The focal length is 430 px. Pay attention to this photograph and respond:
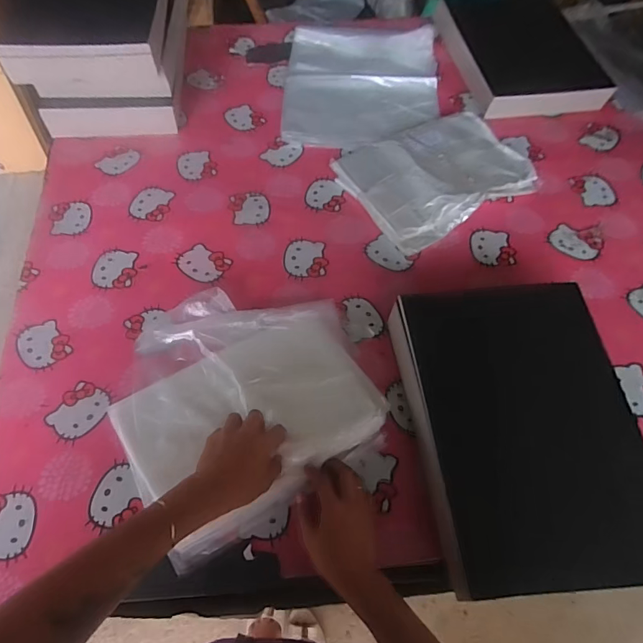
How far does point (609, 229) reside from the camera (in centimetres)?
84.2

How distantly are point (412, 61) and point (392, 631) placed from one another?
3.669 ft

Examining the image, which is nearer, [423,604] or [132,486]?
[132,486]

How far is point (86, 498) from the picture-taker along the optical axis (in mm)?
511

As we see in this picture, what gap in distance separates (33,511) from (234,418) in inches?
11.24

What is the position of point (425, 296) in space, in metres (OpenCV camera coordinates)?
(0.140, -0.032, 0.617)

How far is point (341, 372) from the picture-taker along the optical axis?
0.622 metres

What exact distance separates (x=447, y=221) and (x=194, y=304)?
1.526 feet

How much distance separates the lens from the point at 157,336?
624 millimetres

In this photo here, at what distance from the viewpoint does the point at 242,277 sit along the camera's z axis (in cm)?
72.3

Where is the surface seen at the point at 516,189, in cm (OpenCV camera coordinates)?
(35.6, -23.9, 86.8)

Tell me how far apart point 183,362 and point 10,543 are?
0.311m

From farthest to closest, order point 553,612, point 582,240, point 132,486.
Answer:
1. point 553,612
2. point 582,240
3. point 132,486

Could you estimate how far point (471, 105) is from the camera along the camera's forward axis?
1.024 meters

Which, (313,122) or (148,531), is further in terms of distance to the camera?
(313,122)

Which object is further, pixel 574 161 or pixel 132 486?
pixel 574 161

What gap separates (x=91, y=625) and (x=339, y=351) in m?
0.438

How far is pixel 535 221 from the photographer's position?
33.18 inches

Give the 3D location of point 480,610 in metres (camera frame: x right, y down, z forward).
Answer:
(0.477, 0.878, 1.277)

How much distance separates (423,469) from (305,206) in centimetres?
51.0

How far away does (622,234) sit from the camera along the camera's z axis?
0.837 m

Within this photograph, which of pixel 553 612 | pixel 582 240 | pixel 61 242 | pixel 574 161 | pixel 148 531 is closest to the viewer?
pixel 148 531

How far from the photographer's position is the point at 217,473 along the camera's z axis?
1.450ft
